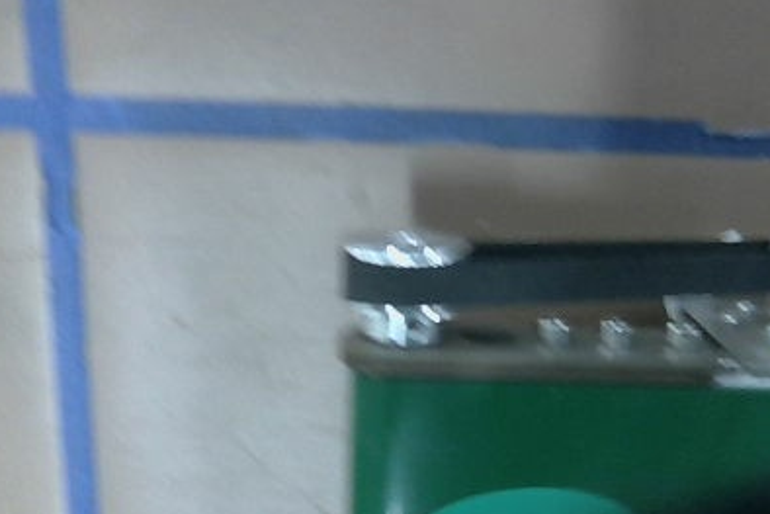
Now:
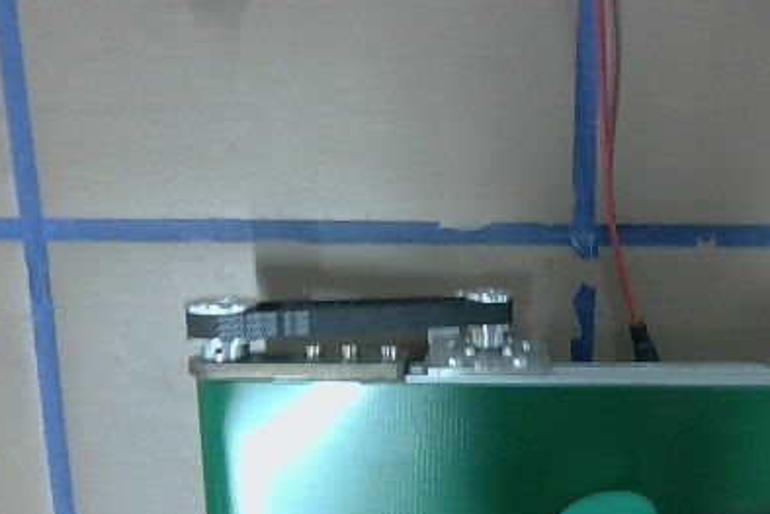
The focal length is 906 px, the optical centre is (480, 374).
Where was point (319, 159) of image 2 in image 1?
[526, 10]
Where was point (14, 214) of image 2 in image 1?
[23, 87]
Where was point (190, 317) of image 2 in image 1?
[352, 267]
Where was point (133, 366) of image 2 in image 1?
[206, 334]
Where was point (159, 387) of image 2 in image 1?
[245, 368]
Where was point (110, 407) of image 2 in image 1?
[167, 396]
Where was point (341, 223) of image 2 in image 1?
[550, 119]
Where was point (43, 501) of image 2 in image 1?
out of view
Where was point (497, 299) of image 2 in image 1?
out of view
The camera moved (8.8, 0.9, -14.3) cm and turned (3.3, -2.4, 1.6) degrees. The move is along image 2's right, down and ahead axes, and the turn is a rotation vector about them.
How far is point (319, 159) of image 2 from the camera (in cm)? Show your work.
Match in image 1: (526, 10)
Lens distortion: small
Without the rotation = (526, 10) rotated by (-3.3, 2.4, -1.6) degrees = (553, 67)
Parallax in x = 553 - 319 = 234 px
Pixels from centre = 553 - 480 = 73 px
Depth = (focal length * move right - pixels from centre * move ahead) / parallax = (906 * 8.8 - 73 * (-14.3)) / 234 = (7972.8 - (-1043.9)) / 234 = 9016.7 / 234 = 38.5 cm
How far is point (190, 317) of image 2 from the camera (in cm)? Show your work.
Match in image 1: (352, 267)
Lens distortion: small
Without the rotation = (352, 267) rotated by (-3.3, 2.4, -1.6) degrees = (389, 323)
Parallax in x = 389 - 190 = 199 px
Pixels from centre = 389 - 480 = -91 px
Depth = (focal length * move right - pixels from centre * move ahead) / parallax = (906 * 8.8 - (-91) * (-14.3)) / 199 = (7972.8 - 1301.3) / 199 = 6671.5 / 199 = 33.5 cm
